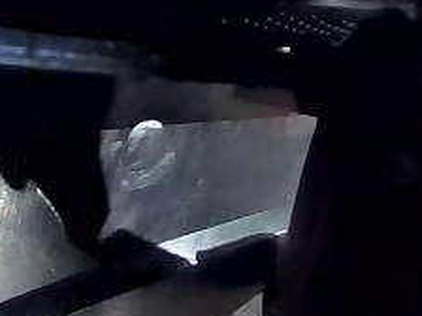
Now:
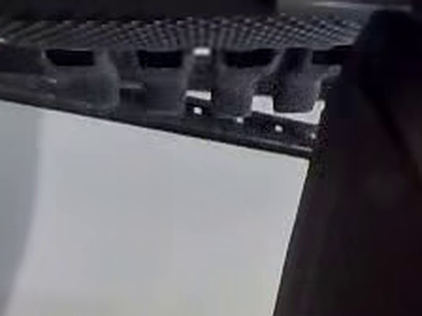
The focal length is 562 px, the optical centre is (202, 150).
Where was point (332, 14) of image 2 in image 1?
on the gripper
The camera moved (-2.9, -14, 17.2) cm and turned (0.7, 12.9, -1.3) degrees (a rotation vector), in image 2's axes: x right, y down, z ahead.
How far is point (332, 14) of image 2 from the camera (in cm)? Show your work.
In image 1: it moves with the camera, so can't triangulate
Depth by eye: about 6.2 cm
